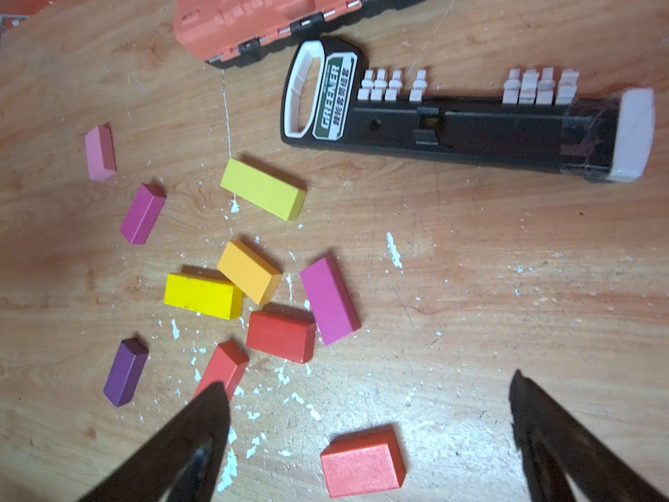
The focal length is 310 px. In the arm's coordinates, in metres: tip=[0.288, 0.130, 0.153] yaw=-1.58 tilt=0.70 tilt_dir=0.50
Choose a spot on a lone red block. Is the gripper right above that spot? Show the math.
Lone red block: at (362, 462)
Spot straight below the gripper: (445, 323)
Error right in the image: about -0.058 m
Error up in the image: about -0.094 m
Image right, in the arm's axes = (cos(yaw), sin(yaw)) = (cos(-1.58), sin(-1.58)) = (-0.009, -1.000)
Image up, in the arm's axes = (-sin(yaw), cos(yaw)) = (1.000, -0.009)
Move = error right * image right + error up * image up = -0.058 * (-0.009, -1.000) + (-0.094) * (1.000, -0.009) = (-0.093, 0.059) m
New position = tip + move = (0.288, 0.130) + (-0.093, 0.059) = (0.195, 0.189) m
Length of the move = sqrt((-0.093)^2 + 0.059^2) = 0.110 m
Lined up (within 0.02 m)? 0.110 >= 0.02, so no
